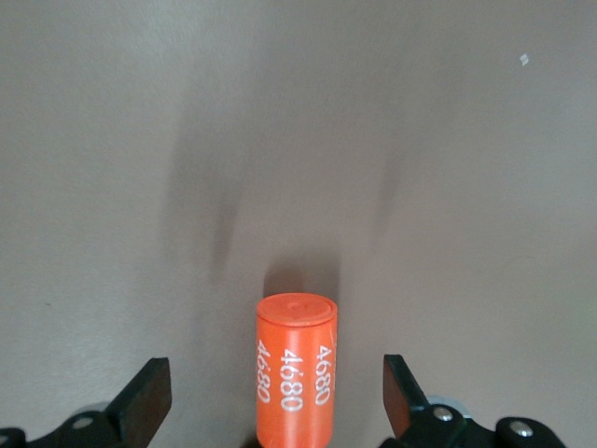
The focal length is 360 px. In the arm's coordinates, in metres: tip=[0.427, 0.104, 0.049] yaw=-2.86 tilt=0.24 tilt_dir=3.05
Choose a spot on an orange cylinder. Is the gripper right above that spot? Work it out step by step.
Orange cylinder: at (297, 322)
Spot straight below the gripper: (270, 338)
Gap right in the image ≈ 0.014 m
Gap up in the image ≈ 0.008 m
Image right, in the arm's axes = (cos(yaw), sin(yaw)) = (cos(-2.86), sin(-2.86)) = (-0.961, -0.278)
Image up, in the arm's axes = (-sin(yaw), cos(yaw)) = (0.278, -0.961)
Move = gap right × image right + gap up × image up = 0.014 × (-0.961, -0.278) + 0.008 × (0.278, -0.961) = (-0.011, -0.012) m
New position = tip + move = (0.427, 0.104) + (-0.011, -0.012) = (0.416, 0.092) m
Distance to move = √((-0.011)² + (-0.012)²) = 0.016 m
Lined up (within 0.02 m)? 0.016 < 0.02, so yes
